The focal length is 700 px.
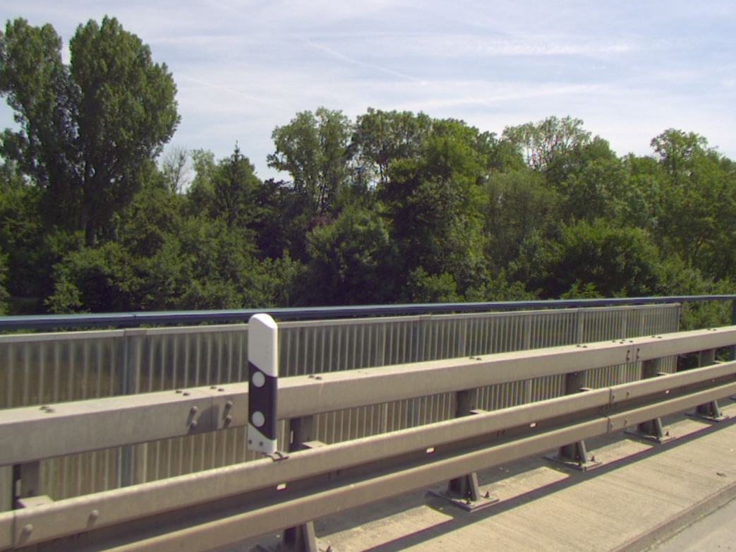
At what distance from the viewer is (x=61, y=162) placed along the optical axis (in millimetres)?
76091

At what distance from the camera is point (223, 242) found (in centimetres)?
6723

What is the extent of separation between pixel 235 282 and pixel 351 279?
13829 millimetres

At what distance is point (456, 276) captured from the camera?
204 feet

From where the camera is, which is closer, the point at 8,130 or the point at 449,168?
the point at 449,168

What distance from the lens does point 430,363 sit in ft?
17.8

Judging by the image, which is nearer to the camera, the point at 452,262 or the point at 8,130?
the point at 452,262

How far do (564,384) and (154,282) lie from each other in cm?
5864

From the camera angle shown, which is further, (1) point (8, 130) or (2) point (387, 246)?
(1) point (8, 130)

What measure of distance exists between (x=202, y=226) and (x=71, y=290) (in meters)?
14.6

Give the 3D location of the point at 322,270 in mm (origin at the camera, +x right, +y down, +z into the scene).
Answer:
(-4313, -489, 64327)

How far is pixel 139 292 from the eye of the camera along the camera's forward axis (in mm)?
67615

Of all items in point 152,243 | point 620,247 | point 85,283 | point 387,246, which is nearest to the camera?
point 620,247

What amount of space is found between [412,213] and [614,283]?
19.9 meters

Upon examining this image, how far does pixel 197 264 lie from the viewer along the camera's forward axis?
64933mm

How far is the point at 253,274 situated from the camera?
66.1m

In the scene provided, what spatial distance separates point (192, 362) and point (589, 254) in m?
35.4

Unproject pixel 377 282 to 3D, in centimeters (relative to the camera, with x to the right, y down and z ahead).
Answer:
(75, 52, 6133)

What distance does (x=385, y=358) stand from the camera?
512 cm

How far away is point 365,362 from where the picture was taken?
4969mm

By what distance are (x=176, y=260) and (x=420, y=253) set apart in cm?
2240

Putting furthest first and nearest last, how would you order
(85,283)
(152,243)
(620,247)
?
1. (152,243)
2. (85,283)
3. (620,247)

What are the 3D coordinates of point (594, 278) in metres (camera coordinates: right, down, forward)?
(17.72, 0.20, 57.96)
